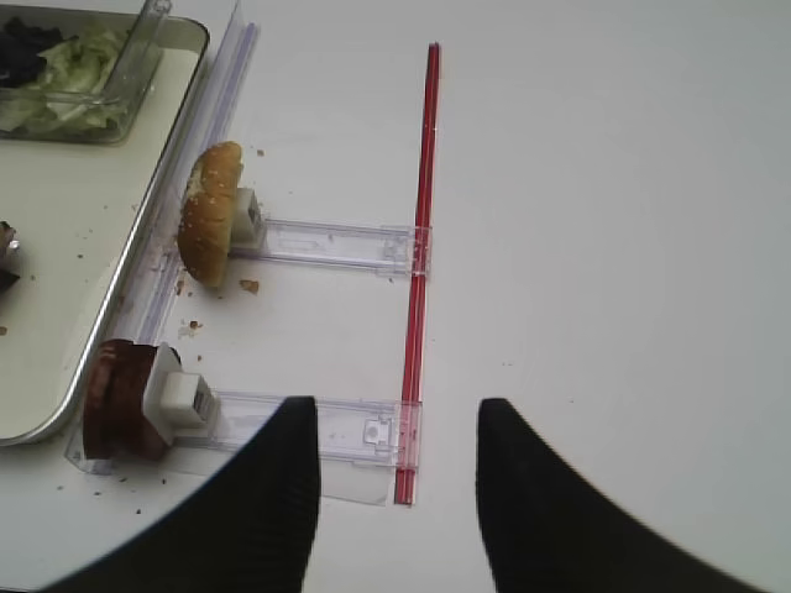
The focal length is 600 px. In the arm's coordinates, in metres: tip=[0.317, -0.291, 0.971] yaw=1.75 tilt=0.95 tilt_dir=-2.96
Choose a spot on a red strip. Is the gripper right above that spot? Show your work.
Red strip: at (413, 358)
Spot straight below the gripper: (390, 583)
Error right in the image ≈ 0.013 m
Error up in the image ≈ 0.125 m
Image right, in the arm's axes = (cos(yaw), sin(yaw)) = (cos(1.75), sin(1.75)) = (-0.178, 0.984)
Image up, in the arm's axes = (-sin(yaw), cos(yaw)) = (-0.984, -0.178)
Move = error right * image right + error up * image up = 0.013 * (-0.178, 0.984) + 0.125 * (-0.984, -0.178) = (-0.125, -0.009) m
Target = tip + move = (0.317, -0.291) + (-0.125, -0.009) = (0.192, -0.300) m
Length of the move = sqrt((-0.125)^2 + (-0.009)^2) = 0.125 m
Lined up (within 0.02 m)? 0.125 >= 0.02, so no
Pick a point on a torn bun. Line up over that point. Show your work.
Torn bun: at (210, 200)
Spot straight below the gripper: (390, 583)
Error right in the image ≈ -0.103 m
Error up in the image ≈ 0.183 m
Image right, in the arm's axes = (cos(yaw), sin(yaw)) = (cos(1.75), sin(1.75)) = (-0.178, 0.984)
Image up, in the arm's axes = (-sin(yaw), cos(yaw)) = (-0.984, -0.178)
Move = error right * image right + error up * image up = -0.103 * (-0.178, 0.984) + 0.183 * (-0.984, -0.178) = (-0.162, -0.134) m
Target = tip + move = (0.317, -0.291) + (-0.162, -0.134) = (0.155, -0.425) m
Length of the move = sqrt((-0.162)^2 + (-0.134)^2) = 0.210 m
Already lined up (within 0.02 m)? 0.210 >= 0.02, so no
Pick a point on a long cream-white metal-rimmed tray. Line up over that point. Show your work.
Long cream-white metal-rimmed tray: at (78, 203)
Spot straight below the gripper: (390, 583)
Error right in the image ≈ -0.220 m
Error up in the image ≈ 0.236 m
Image right, in the arm's axes = (cos(yaw), sin(yaw)) = (cos(1.75), sin(1.75)) = (-0.178, 0.984)
Image up, in the arm's axes = (-sin(yaw), cos(yaw)) = (-0.984, -0.178)
Move = error right * image right + error up * image up = -0.220 * (-0.178, 0.984) + 0.236 * (-0.984, -0.178) = (-0.193, -0.258) m
Target = tip + move = (0.317, -0.291) + (-0.193, -0.258) = (0.124, -0.549) m
Length of the move = sqrt((-0.193)^2 + (-0.258)^2) = 0.322 m
Already lined up (within 0.02 m)? 0.322 >= 0.02, so no
